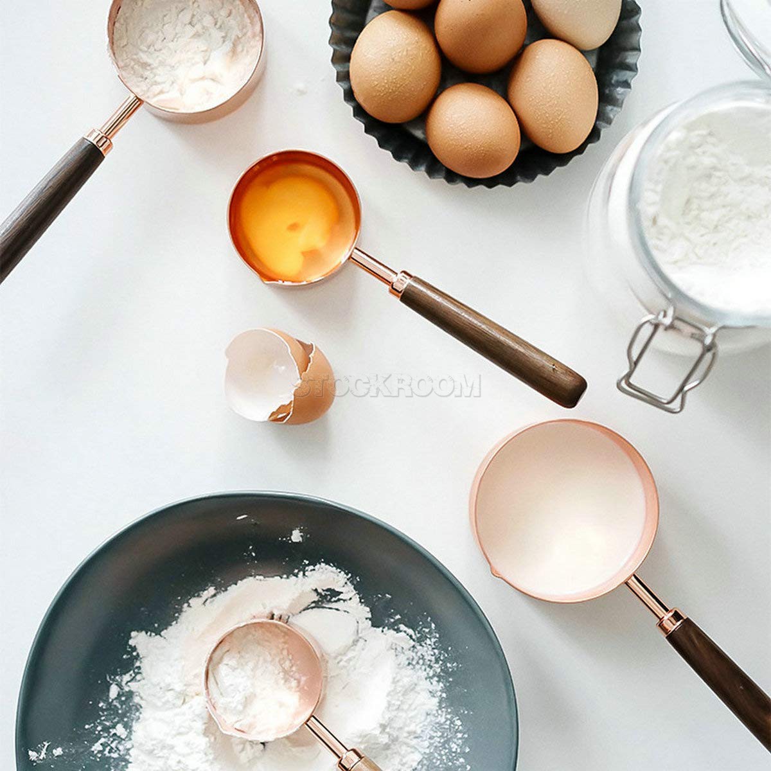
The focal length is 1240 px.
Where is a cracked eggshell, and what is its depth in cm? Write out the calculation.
Location: (277, 378)
Edge pixels: (225, 354), (334, 398)
Apparent span = √((334 − 225)² + (398 − 354)²) = 118 px
Real span ≈ 5.7 cm
Depth = focal length × real span ÷ apparent span = 1240 × 5.7 ÷ 118 = 59.9 cm
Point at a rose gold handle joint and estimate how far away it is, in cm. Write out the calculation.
Location: (113, 124)
Edge pixels: (95, 145), (138, 96)
Apparent span = √((138 − 95)² + (145 − 96)²) = 65 px
Real span ≈ 3.2 cm
Depth = focal length × real span ÷ apparent span = 1240 × 3.2 ÷ 65 = 61.0 cm
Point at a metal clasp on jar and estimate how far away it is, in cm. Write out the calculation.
Location: (691, 374)
Edge pixels: (639, 399), (693, 322)
Apparent span = √((693 − 639)² + (399 − 322)²) = 94 px
Real span ≈ 4.1 cm
Depth = focal length × real span ÷ apparent span = 1240 × 4.1 ÷ 94 = 54.1 cm
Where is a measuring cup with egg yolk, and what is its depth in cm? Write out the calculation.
Location: (292, 220)
Edge pixels: (245, 174), (339, 263)
Apparent span = √((339 − 245)² + (263 − 174)²) = 129 px
Real span ≈ 6.5 cm
Depth = focal length × real span ÷ apparent span = 1240 × 6.5 ÷ 129 = 62.5 cm
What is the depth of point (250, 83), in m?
0.607
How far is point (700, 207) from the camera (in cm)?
55.5
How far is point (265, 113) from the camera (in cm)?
62.7
